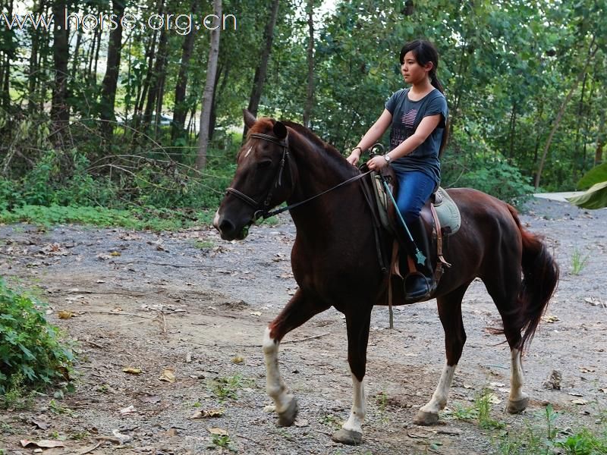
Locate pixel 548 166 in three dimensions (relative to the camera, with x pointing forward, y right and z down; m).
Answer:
(22.82, 7.84, -1.95)

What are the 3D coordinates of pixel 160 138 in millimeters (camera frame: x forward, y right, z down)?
(16518, -3272, -2040)

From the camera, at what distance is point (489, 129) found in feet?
67.9

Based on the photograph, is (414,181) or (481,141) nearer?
(414,181)

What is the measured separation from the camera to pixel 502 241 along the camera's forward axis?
5499 millimetres

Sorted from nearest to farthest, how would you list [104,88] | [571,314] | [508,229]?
[508,229] → [571,314] → [104,88]

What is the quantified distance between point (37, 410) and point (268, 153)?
2139mm

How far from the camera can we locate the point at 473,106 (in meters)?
17.6

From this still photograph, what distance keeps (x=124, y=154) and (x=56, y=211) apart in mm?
2675

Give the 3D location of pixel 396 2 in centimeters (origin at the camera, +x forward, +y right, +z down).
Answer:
(1422, 184, -446)

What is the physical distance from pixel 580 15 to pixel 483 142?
4378mm

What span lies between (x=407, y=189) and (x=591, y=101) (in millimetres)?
19706

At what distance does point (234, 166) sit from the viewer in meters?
15.2

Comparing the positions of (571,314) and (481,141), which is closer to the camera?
(571,314)

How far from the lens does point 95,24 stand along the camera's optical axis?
15777 millimetres

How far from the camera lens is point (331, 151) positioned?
14.8 feet

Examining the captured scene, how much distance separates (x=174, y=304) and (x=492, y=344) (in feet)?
10.8

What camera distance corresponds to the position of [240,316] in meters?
7.41

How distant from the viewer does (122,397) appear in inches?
193

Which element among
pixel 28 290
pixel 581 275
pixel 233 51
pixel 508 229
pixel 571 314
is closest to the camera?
pixel 508 229

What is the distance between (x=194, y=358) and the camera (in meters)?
5.81

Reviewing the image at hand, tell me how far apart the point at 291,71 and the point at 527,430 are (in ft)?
49.3

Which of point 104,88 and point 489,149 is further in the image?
point 489,149
